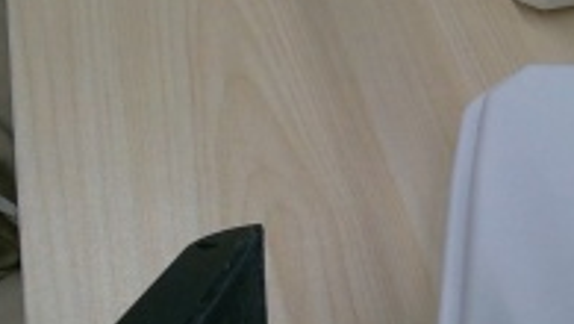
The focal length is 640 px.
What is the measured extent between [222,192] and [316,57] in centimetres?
5.8

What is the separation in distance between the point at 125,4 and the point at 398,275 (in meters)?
0.143

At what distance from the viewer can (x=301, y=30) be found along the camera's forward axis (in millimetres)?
228

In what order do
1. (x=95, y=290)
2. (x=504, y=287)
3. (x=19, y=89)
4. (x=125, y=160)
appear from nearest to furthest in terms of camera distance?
1. (x=504, y=287)
2. (x=95, y=290)
3. (x=125, y=160)
4. (x=19, y=89)

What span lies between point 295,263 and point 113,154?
71mm

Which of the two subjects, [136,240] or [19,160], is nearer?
[136,240]

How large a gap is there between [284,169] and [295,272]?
3.4 centimetres

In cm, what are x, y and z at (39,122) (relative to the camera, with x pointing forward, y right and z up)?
(22.4, -7.8, 1.2)

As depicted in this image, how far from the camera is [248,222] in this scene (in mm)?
192

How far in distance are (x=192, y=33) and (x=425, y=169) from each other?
0.097 metres

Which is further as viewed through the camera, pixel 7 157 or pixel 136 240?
pixel 7 157

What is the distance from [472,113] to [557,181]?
34 millimetres

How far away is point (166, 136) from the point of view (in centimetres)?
21.3

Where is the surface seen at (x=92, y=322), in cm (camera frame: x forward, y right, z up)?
(18.3, -5.2, -4.4)

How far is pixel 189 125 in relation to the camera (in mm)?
214

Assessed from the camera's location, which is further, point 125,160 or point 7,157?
point 7,157

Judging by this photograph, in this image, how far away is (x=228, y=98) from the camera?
0.714 ft

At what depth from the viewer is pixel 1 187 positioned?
341 mm

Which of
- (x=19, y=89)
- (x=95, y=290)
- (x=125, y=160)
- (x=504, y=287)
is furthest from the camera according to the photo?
(x=19, y=89)

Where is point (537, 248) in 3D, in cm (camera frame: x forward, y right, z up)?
(14.4, 5.9, -2.0)

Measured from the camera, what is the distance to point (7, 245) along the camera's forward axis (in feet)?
1.059

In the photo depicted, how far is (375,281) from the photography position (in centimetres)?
17.5

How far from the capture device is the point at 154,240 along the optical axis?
19.4cm
